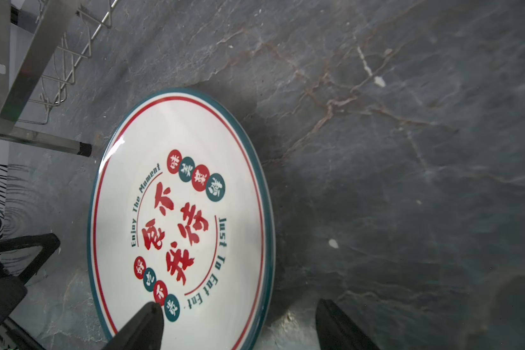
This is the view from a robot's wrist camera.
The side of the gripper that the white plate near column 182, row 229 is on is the left.
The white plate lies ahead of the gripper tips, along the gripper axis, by 7.2 centimeters.
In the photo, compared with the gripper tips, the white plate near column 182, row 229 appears higher.
